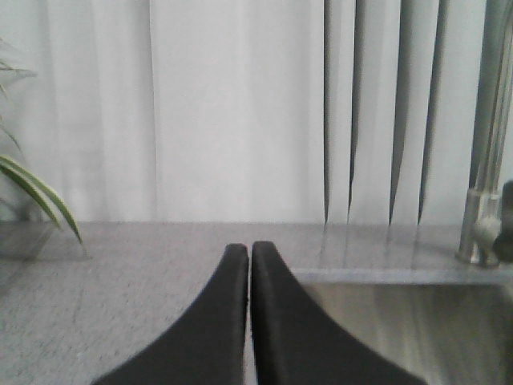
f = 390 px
### left or right to line up w/ the plant leaf @ column 54, row 196? Answer in a sentence.
Aligning the TCP with the plant leaf @ column 54, row 196 requires a shift to the left.

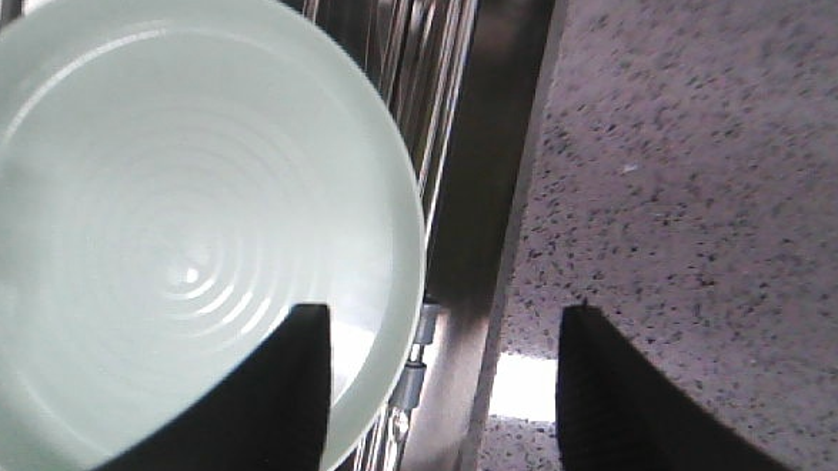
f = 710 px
### left or right to line up w/ the plate @ column 204, row 173? Answer in a sentence.
Aligning the TCP with the plate @ column 204, row 173 requires a shift to the left.

